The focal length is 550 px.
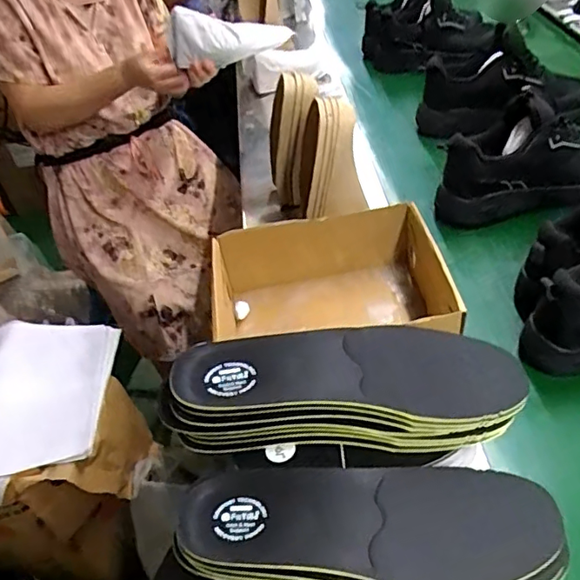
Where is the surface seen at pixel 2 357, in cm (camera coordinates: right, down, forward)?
(-53.7, 12.8, 104.3)

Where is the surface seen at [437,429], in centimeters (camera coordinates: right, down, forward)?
(12.4, 11.7, 44.7)

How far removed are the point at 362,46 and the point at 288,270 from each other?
2.850 feet

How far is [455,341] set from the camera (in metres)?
0.509

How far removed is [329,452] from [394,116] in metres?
0.874

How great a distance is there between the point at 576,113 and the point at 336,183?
0.544 meters

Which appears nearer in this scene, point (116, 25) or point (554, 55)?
point (116, 25)

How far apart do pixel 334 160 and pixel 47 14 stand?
65.8 cm

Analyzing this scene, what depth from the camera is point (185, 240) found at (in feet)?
4.162

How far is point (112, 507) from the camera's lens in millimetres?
1065

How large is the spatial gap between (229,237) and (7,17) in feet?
2.113

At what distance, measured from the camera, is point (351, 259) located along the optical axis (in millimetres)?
759

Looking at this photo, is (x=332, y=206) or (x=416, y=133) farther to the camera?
(x=416, y=133)

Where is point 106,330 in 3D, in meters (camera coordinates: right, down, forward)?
(-0.376, 0.084, 1.142)

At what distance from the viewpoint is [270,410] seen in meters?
0.433

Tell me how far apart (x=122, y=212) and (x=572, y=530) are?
1.056 meters

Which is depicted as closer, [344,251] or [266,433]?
[266,433]

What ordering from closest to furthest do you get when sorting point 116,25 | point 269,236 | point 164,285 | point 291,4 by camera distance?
point 269,236 → point 116,25 → point 164,285 → point 291,4

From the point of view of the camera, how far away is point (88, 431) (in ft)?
3.128

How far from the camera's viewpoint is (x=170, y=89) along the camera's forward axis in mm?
1043

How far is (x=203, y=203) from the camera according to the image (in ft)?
4.236

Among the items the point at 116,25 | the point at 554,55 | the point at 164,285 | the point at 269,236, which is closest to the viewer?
the point at 269,236

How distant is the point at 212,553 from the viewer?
0.406m
